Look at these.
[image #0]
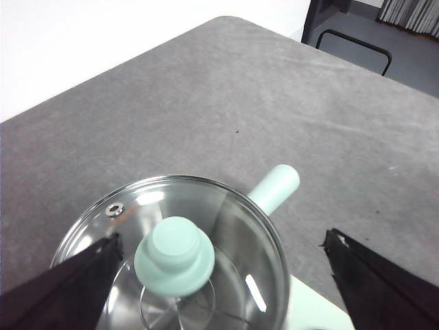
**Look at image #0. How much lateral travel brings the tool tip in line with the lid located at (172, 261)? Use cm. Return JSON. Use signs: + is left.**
{"left_cm": 3.0}

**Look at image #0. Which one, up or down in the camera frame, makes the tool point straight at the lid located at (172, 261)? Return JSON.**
{"result": "down"}

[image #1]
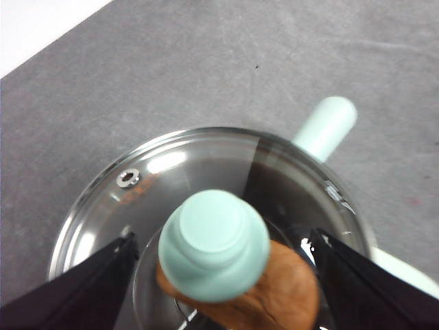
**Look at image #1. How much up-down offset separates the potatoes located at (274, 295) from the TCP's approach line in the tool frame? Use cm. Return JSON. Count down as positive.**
{"down_cm": 3.6}

